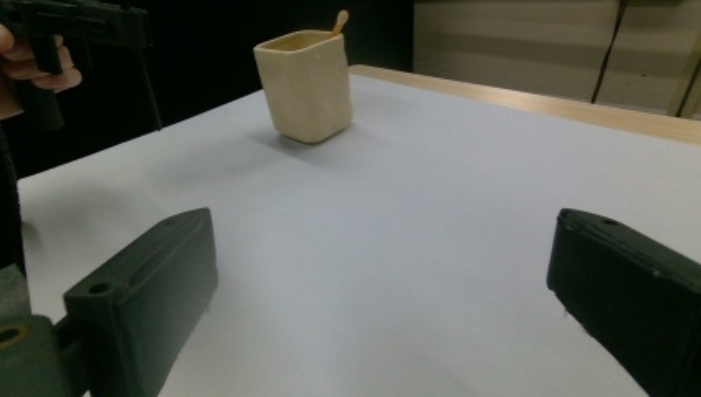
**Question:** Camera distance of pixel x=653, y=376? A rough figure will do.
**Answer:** About 7 centimeters

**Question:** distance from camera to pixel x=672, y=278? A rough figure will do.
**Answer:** About 6 centimeters

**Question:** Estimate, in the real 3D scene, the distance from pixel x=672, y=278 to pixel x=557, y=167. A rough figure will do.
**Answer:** About 30 centimeters

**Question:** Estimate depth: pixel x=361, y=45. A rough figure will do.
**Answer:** About 117 centimeters

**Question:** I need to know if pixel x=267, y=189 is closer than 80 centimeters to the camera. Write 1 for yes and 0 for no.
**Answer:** 1

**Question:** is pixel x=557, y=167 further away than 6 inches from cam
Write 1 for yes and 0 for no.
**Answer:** 1

